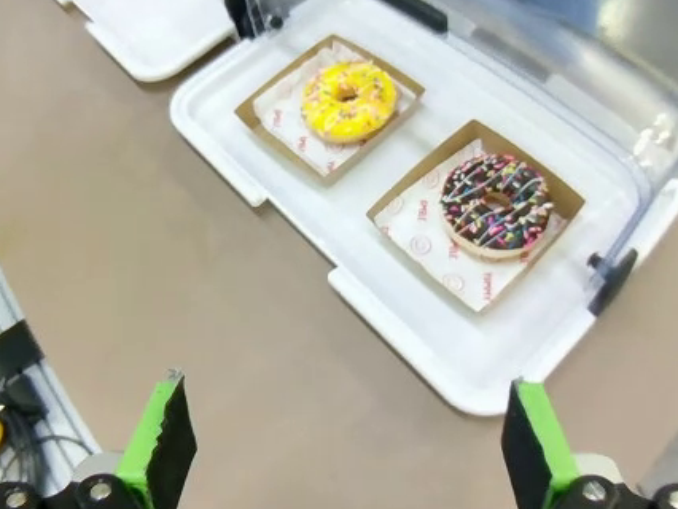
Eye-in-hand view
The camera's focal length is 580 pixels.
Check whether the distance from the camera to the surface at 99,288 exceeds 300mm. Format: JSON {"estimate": true}
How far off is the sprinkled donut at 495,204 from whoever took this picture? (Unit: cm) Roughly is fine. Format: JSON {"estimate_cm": 48}
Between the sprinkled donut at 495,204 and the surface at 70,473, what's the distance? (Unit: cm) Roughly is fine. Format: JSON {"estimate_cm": 55}
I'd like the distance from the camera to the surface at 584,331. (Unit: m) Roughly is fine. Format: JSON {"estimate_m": 0.42}
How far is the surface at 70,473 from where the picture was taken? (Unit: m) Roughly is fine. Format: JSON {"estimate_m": 0.59}
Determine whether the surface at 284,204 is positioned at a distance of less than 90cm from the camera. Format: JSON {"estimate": true}
